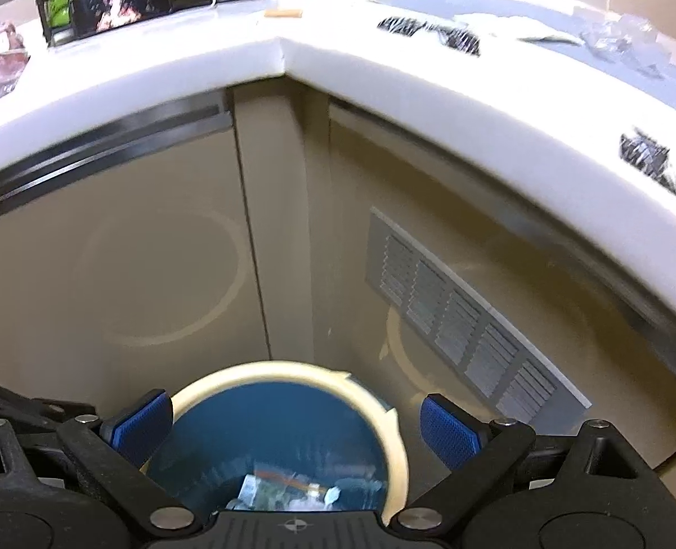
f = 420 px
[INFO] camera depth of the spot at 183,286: 0.423 m
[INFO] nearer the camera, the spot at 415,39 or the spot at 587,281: the spot at 587,281
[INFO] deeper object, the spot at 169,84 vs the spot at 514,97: the spot at 169,84
